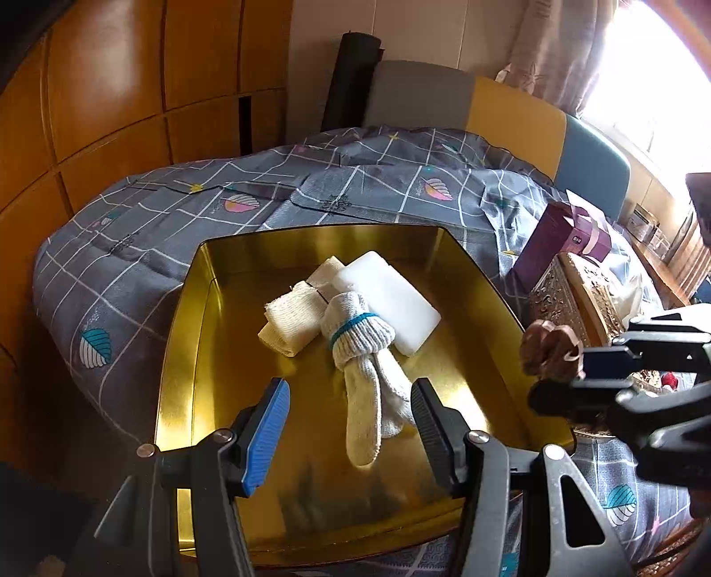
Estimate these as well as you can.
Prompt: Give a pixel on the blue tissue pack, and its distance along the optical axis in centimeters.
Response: I don't see a blue tissue pack.

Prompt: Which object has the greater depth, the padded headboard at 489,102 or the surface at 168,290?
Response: The padded headboard at 489,102, I'd say.

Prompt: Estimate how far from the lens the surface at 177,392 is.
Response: Approximately 16.7 centimetres.

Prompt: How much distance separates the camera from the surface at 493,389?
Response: About 22.0 centimetres.

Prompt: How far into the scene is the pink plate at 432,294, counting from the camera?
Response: This photo doesn't show any pink plate.

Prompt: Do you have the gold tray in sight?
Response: Yes

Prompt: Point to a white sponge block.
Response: 391,297

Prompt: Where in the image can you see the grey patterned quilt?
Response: 177,221

